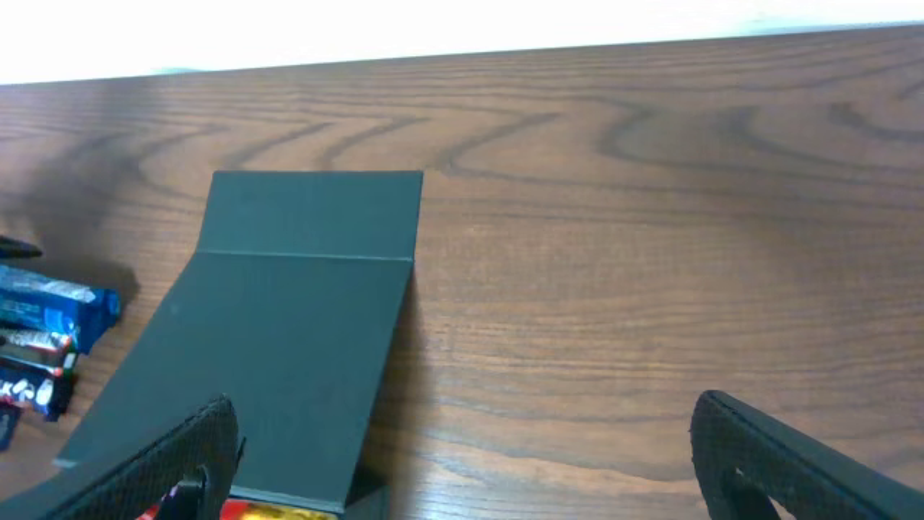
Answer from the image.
What lateral offset do the fingertips have to make up to be aligned with the blue Oreo pack seen at (46, 304)? 0.334 m to the left
How far is it, along the gripper's heading, from the fingertips to the blue Oreo pack seen at (46, 304)? Roughly 0.252 m
